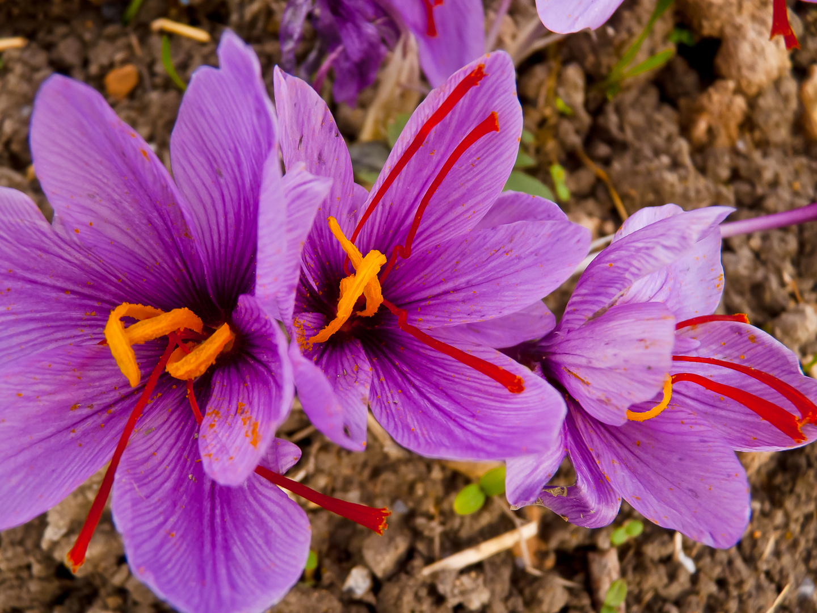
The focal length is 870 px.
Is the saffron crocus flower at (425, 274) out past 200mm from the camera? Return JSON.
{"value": false}
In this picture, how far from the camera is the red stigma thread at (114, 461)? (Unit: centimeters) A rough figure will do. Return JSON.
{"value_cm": 10}
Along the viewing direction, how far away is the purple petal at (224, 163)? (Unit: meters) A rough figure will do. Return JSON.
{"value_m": 0.10}
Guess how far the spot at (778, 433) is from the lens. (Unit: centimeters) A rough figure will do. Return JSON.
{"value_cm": 11}
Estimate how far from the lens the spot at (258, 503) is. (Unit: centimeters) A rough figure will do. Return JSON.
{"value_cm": 10}
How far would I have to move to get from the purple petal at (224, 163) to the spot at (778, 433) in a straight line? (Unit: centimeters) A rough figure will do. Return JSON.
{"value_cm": 8}
